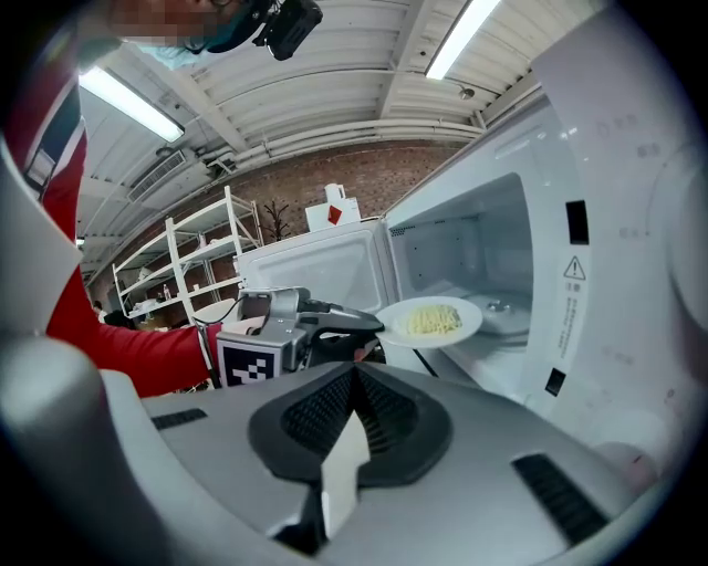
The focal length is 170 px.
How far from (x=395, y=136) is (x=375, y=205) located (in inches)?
42.83

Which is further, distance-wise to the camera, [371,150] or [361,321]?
[371,150]

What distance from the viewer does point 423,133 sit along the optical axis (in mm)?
1804

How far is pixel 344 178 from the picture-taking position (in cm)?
202.4

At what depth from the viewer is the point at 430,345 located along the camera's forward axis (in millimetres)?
161

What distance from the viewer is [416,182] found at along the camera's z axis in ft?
6.813

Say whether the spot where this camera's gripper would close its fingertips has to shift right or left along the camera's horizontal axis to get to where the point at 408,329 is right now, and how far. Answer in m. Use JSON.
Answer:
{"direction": "right", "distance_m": 0.078}

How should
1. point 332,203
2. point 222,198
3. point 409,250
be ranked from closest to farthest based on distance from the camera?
point 409,250
point 332,203
point 222,198

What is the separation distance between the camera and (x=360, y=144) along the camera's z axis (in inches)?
77.49

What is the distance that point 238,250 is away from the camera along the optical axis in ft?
4.689

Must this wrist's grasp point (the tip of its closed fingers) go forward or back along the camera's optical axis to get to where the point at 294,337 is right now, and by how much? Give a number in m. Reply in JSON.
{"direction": "forward", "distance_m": 0.044}

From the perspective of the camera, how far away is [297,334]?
158 millimetres

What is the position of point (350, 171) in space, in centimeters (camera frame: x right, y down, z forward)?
(-5.0, -147.7, 201.6)

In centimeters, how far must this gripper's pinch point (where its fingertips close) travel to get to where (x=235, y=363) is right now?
10.1

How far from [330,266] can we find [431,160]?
2.733 metres

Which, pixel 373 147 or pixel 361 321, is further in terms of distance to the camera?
pixel 373 147

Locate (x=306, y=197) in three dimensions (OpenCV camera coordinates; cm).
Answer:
(-61.6, -111.1, 202.5)

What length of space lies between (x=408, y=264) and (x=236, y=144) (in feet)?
8.375

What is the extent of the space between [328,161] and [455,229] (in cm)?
229.0

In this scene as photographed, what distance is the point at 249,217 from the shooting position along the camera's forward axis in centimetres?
192.0

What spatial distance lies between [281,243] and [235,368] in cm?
26.7

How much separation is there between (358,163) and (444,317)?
245.5 cm

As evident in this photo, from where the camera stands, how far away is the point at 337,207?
1.511 m

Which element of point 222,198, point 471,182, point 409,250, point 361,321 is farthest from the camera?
point 222,198

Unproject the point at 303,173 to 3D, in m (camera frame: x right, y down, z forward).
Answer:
(-0.675, -1.463, 1.973)

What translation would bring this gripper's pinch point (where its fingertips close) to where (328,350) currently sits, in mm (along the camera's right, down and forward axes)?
(-24, 30, 84)

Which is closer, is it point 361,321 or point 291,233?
point 361,321
